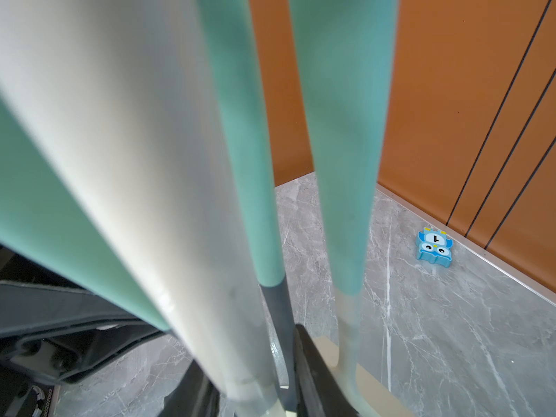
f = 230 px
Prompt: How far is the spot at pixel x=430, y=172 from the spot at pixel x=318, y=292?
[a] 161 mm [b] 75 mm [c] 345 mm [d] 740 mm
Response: c

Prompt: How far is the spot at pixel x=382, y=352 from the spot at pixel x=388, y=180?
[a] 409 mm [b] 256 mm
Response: a

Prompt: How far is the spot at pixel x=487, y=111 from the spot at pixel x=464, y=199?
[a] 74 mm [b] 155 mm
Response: b

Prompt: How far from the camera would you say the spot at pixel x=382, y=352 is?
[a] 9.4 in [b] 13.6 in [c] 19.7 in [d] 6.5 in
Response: b

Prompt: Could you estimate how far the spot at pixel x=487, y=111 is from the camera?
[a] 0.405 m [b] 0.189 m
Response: a

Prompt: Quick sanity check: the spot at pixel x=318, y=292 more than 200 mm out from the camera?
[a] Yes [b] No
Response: a

